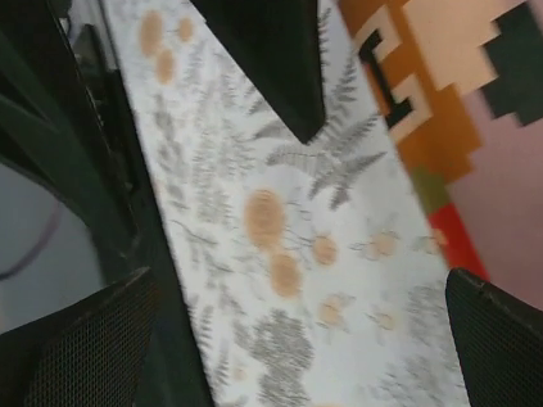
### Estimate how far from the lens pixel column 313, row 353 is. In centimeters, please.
31.2

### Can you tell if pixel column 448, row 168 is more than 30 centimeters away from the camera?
no

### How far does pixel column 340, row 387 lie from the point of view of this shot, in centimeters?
29.6

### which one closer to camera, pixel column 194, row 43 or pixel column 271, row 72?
pixel column 271, row 72

